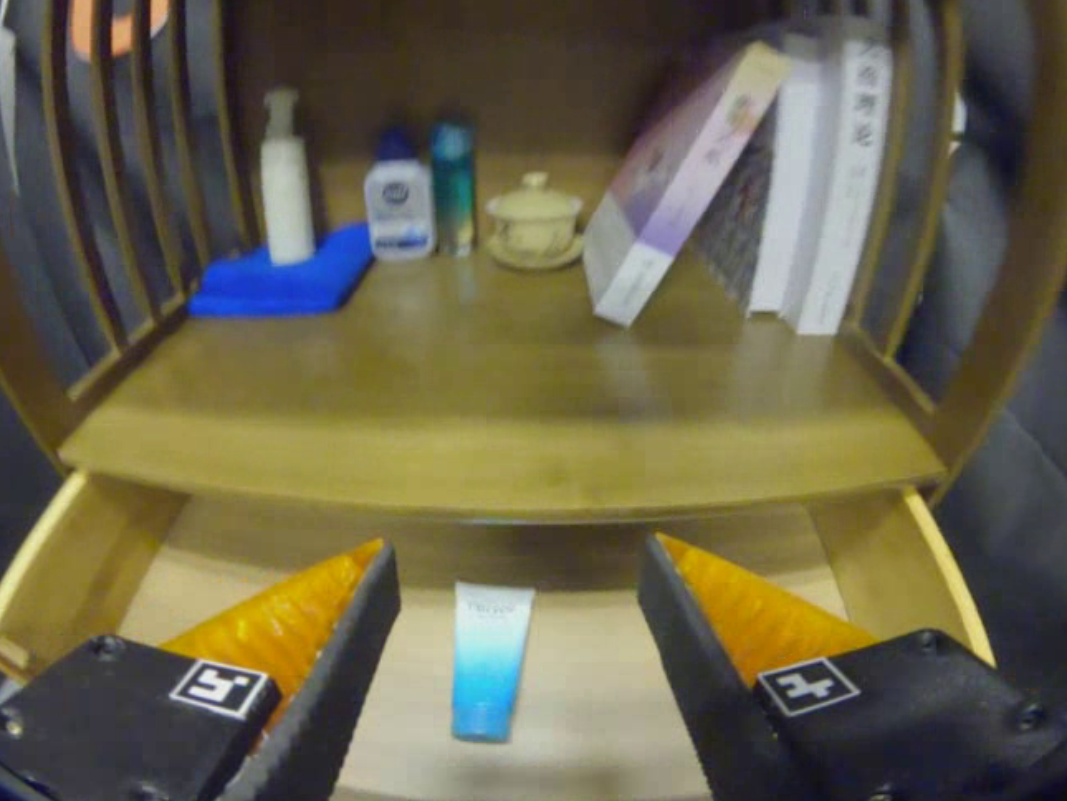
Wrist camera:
- Compute the norm of the vector from the lidded cup near (533, 222) to the white pump bottle near (287, 177).
- 24.1 cm or so.
- Exceeds 20 cm in width: the lidded cup?
- nope
- Estimate the distance between the camera and the blue cloth.
- Approximately 39.9 cm.
- Which is nearer to us in this shot, the white pump bottle or the blue-and-white tube?
- The blue-and-white tube is closer.
